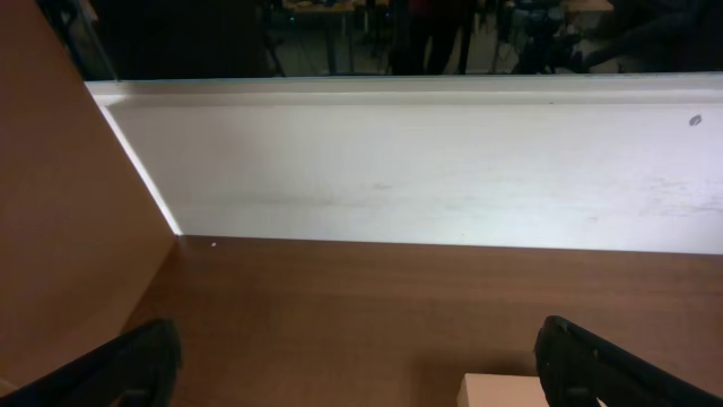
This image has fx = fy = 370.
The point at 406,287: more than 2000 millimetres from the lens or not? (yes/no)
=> No.
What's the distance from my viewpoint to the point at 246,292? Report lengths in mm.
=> 799 millimetres.
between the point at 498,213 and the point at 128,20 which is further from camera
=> The point at 498,213.
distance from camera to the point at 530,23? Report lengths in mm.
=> 576 millimetres.
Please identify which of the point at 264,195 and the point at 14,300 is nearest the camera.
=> The point at 14,300.
